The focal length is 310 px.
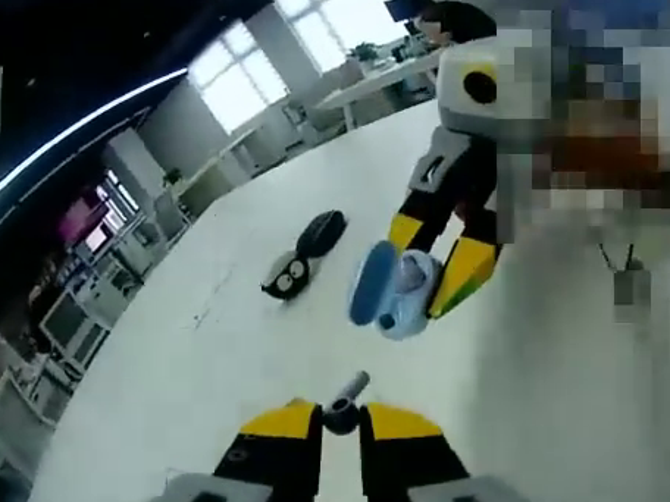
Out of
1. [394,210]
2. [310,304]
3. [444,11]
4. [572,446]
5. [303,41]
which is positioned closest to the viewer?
[572,446]

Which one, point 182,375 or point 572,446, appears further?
point 182,375

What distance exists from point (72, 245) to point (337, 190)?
325.8 cm

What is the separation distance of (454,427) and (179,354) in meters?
0.449

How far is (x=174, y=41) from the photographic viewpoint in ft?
11.071

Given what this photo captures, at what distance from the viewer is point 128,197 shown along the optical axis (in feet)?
18.594

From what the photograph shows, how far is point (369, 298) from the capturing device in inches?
6.46

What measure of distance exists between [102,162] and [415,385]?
24.587 feet

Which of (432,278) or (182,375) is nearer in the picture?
(432,278)

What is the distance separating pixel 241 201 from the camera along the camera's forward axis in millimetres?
996

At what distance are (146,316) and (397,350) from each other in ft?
2.382

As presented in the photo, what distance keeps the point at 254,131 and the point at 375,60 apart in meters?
2.746

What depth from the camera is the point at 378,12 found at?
3.587 meters

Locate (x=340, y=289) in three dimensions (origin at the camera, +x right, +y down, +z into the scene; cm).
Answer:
(0.6, 4.7, 36.9)

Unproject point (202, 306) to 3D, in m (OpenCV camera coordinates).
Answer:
(-0.255, 0.104, 0.549)

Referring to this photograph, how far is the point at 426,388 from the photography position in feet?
0.711

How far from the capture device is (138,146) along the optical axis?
546.5cm

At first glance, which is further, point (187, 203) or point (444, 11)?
point (187, 203)

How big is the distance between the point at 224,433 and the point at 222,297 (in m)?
0.285

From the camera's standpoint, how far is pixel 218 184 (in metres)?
4.001

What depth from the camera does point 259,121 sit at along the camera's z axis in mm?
5239

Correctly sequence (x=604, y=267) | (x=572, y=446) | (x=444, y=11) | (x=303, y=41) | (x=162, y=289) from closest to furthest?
1. (x=572, y=446)
2. (x=604, y=267)
3. (x=162, y=289)
4. (x=444, y=11)
5. (x=303, y=41)

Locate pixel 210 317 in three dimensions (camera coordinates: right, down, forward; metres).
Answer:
(-0.215, 0.115, 0.497)
